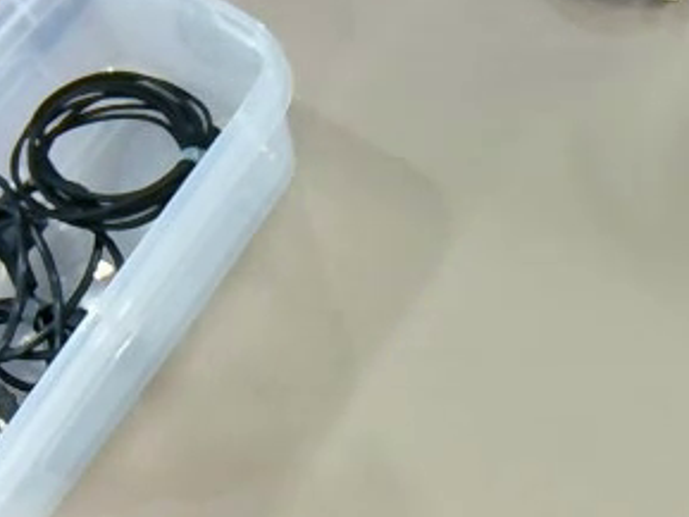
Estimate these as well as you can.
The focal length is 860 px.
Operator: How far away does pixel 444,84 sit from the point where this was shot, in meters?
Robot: 0.550m.
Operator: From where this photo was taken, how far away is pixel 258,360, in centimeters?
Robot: 50.6cm.
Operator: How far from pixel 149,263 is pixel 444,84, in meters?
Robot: 0.238m.
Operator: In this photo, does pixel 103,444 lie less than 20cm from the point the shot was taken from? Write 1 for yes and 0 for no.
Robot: 0
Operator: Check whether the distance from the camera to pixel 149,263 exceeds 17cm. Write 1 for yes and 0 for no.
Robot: 1
